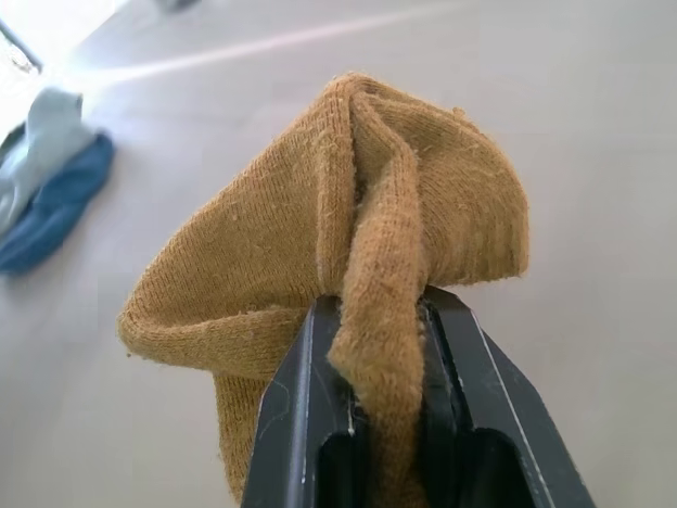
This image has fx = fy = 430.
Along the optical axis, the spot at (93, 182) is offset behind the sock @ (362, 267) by 33.5 centimetres.
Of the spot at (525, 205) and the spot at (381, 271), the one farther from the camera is the spot at (525, 205).
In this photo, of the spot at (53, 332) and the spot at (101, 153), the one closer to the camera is the spot at (53, 332).
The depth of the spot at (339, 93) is 9.6 centimetres.
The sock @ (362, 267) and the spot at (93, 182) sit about 41.7 centimetres from each other.
